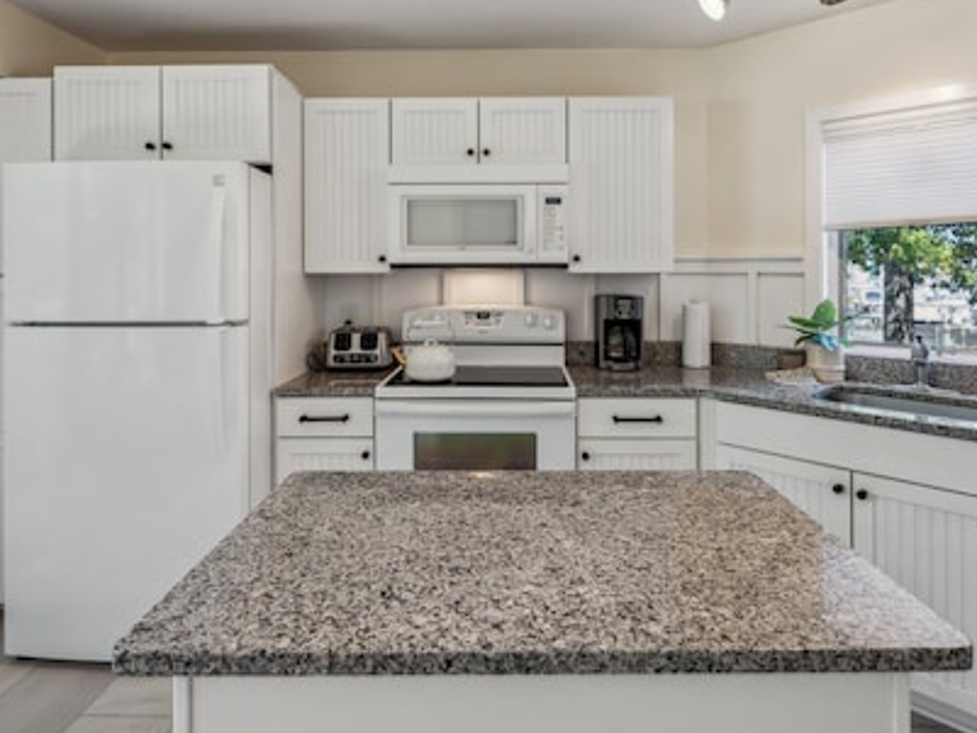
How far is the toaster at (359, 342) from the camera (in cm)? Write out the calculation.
Edge pixels: (325, 346), (391, 346)
Actual size ≈ 29.8 cm
Apparent size = 391 - 325 = 66 px
Focal length ≈ 660 px
Depth = focal length × actual size / apparent size = 660 × 29.8 / 66 = 298.0 cm
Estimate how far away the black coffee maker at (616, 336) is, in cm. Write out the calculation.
Edge pixels: (619, 293), (619, 371)
Actual size ≈ 35.4 cm
Apparent size = 371 - 293 = 78 px
Depth = focal length × actual size / apparent size = 660 × 35.4 / 78 = 299.5 cm
